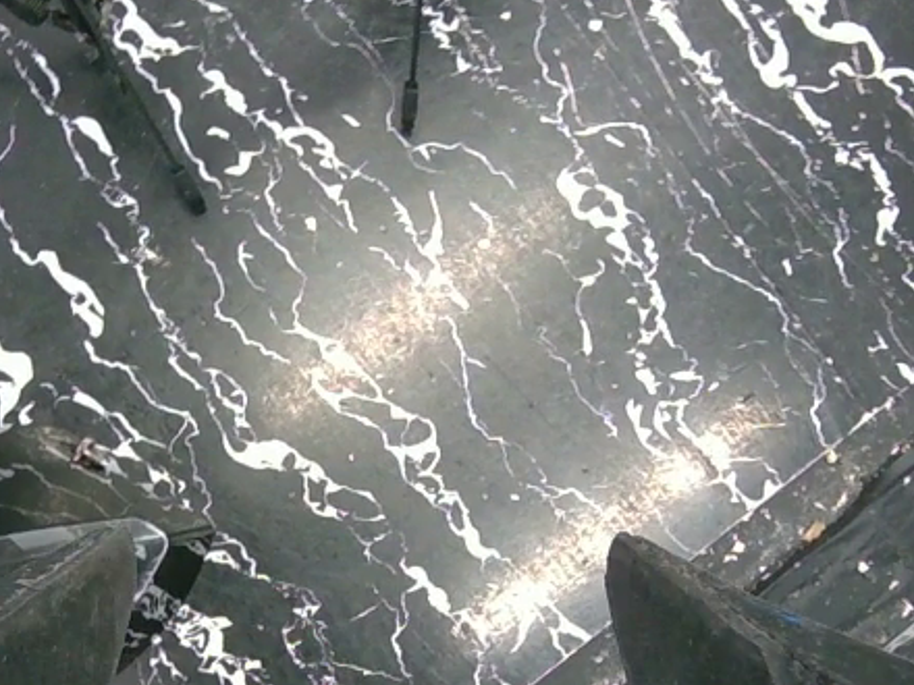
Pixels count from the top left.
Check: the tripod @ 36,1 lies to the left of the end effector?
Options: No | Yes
Yes

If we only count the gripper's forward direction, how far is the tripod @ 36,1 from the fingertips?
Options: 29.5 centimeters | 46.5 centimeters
29.5 centimeters

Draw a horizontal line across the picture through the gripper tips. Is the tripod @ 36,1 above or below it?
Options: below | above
above

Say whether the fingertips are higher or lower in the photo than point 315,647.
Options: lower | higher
higher

